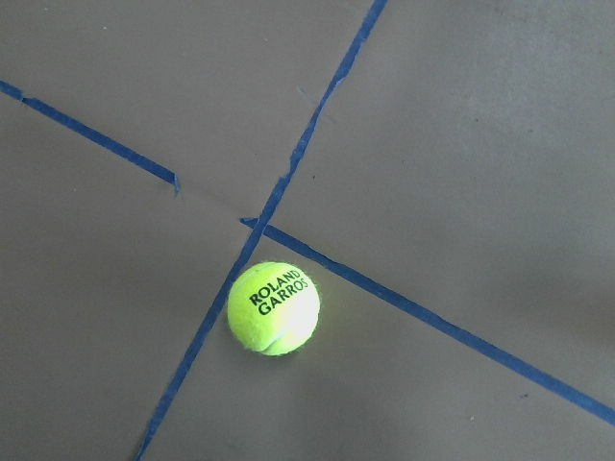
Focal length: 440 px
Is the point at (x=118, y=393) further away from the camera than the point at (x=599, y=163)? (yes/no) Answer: Yes.
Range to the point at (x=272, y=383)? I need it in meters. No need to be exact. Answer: 0.36
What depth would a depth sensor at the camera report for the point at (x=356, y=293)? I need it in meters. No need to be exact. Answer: 0.36
